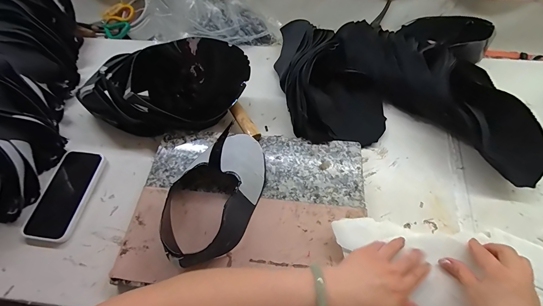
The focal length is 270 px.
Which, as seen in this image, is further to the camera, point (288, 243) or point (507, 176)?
point (507, 176)

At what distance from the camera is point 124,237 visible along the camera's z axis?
44.3cm

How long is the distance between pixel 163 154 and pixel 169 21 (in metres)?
0.40

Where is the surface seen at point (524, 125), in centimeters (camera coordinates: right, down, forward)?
(42.9, -4.6, 46.6)

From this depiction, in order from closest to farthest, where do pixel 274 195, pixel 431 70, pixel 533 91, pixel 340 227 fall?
1. pixel 340 227
2. pixel 274 195
3. pixel 431 70
4. pixel 533 91

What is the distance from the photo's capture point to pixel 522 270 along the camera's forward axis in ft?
1.13

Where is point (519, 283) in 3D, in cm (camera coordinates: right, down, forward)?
(29.5, 15.6, 32.7)

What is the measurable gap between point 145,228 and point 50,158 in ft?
0.82

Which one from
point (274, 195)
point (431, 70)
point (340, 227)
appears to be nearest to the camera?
point (340, 227)

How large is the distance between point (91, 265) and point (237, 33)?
1.855ft

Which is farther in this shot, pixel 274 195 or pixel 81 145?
pixel 81 145

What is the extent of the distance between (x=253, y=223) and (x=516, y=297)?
1.110 feet

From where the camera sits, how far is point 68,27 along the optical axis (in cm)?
68.4

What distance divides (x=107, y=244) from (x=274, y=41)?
606mm

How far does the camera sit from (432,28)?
0.67 metres

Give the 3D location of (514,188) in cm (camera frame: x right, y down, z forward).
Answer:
(42.8, 6.2, 48.4)

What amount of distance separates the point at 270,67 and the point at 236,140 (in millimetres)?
243

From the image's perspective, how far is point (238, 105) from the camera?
53.7 cm

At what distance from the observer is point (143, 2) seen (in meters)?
0.75

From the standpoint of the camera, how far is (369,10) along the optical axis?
0.70 m

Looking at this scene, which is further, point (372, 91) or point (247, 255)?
point (372, 91)

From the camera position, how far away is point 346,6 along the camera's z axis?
2.306ft

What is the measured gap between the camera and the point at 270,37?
0.73 meters
